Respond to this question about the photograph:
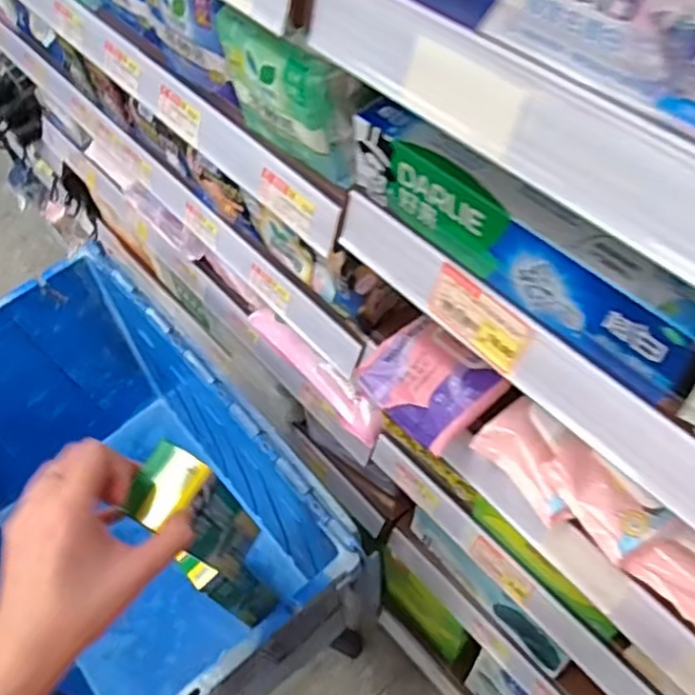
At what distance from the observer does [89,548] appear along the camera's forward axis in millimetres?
387

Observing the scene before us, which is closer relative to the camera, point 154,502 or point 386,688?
point 154,502

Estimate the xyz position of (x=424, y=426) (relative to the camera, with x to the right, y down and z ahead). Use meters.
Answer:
(0.059, 0.061, 0.532)

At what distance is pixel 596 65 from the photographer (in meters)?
0.262

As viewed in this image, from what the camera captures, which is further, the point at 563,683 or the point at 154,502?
the point at 563,683

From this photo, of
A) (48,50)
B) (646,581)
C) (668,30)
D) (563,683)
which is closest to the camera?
(668,30)

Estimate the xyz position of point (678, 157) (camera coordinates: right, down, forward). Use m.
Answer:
(0.119, -0.068, 0.255)

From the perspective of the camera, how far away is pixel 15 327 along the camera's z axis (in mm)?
910

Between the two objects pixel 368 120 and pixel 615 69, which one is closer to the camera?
pixel 615 69

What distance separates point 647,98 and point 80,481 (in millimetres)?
347

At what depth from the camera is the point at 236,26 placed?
461 millimetres

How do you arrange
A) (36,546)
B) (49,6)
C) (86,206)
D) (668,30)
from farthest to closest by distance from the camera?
(86,206) → (49,6) → (36,546) → (668,30)

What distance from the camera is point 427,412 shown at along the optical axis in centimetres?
53.7

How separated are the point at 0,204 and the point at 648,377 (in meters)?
2.114

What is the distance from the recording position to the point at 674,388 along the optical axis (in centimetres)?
33.8

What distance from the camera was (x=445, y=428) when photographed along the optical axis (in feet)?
1.708

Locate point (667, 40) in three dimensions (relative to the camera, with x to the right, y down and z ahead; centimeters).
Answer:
(10.7, -10.2, 23.8)

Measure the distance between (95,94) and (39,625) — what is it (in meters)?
0.663

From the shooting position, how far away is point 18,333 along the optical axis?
918 mm

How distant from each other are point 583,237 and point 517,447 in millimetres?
196

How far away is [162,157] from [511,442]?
505 mm

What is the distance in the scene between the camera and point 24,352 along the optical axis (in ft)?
3.105
